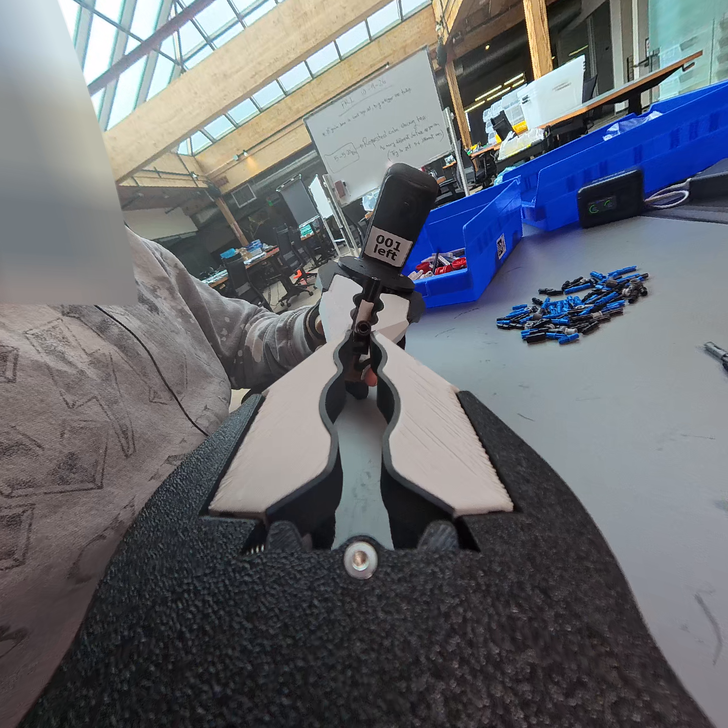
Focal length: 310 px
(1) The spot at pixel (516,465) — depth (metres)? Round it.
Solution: approx. 0.07 m
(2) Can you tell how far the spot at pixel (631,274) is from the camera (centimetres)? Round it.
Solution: approx. 32 cm
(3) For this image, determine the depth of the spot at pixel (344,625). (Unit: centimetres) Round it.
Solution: approx. 4 cm
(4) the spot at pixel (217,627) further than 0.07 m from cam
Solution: no
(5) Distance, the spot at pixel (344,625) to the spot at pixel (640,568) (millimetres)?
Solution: approx. 157 mm
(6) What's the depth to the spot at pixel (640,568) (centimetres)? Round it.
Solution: approx. 13 cm
